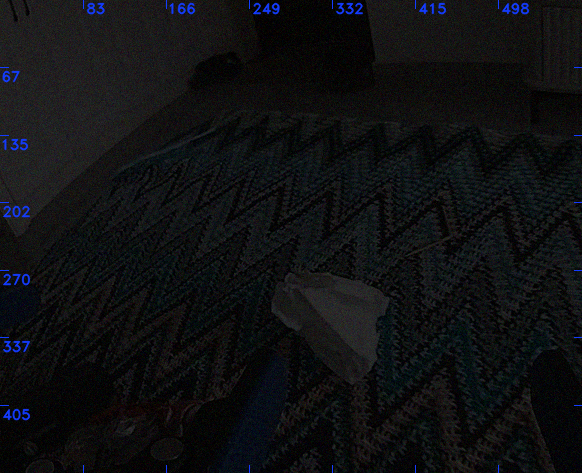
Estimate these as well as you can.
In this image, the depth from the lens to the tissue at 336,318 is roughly 7.9 inches.
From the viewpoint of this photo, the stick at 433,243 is 10.7 inches away.
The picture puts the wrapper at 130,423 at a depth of 8.0 inches.
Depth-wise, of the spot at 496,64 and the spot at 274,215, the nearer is the spot at 274,215.
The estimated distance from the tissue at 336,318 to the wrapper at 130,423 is 4.5 inches.
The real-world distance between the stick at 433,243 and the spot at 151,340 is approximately 7.4 inches.
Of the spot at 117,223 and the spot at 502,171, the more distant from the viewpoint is the spot at 117,223.
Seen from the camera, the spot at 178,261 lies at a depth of 13.2 inches.
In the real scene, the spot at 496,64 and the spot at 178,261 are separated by 57.0 inches, point to point.
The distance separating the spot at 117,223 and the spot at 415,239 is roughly 10.7 inches.
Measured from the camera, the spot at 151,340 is 11.1 inches away.
